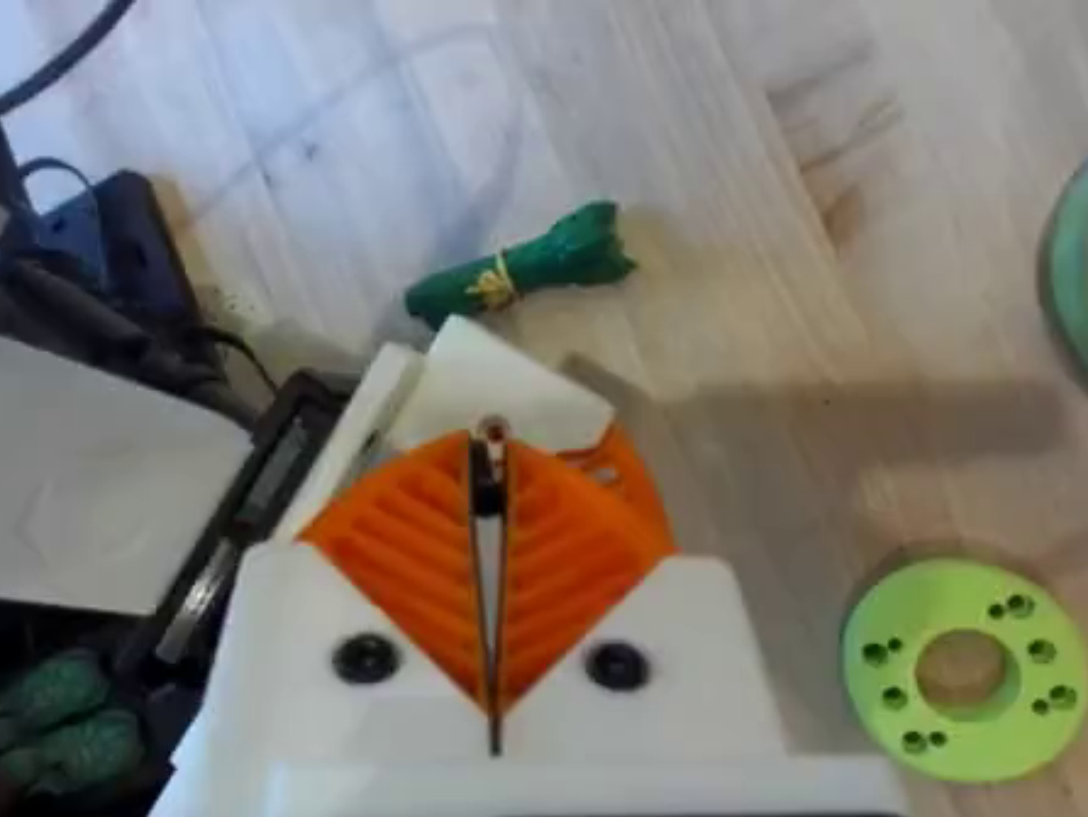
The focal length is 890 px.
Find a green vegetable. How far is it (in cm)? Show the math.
Position in the image: (518, 264)
Edges: (405, 308), (618, 237)
Apparent size = √((618 − 405)² + (308 − 237)²) = 225 px
Physical size ≈ 9.9 cm
Depth = focal length × physical size / apparent size = 890 × 9.9 / 225 = 39.2 cm
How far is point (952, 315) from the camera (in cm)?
36.7
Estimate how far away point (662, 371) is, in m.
0.399
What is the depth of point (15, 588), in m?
0.207
